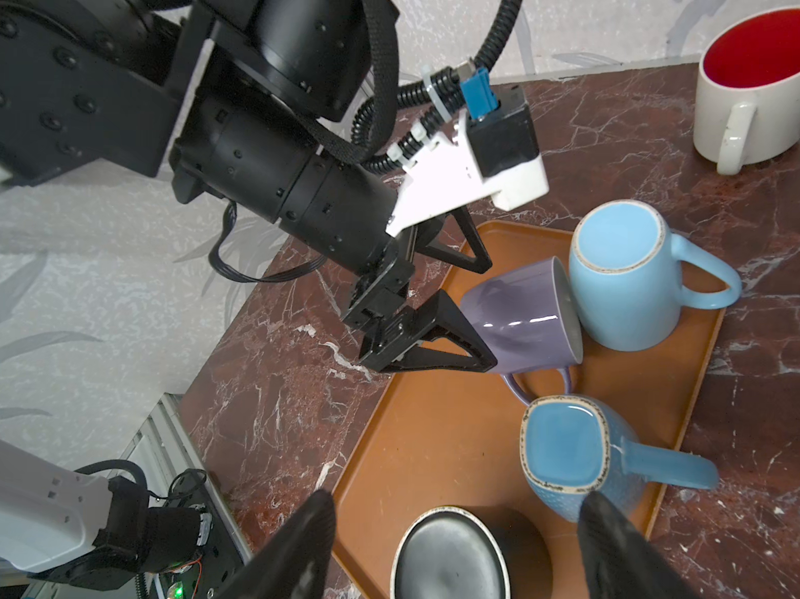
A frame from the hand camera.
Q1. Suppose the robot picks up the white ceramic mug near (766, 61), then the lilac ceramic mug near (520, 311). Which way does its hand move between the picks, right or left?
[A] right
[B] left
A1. B

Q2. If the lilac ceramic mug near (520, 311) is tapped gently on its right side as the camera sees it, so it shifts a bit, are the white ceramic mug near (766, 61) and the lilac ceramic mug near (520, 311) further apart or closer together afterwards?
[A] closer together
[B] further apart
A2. B

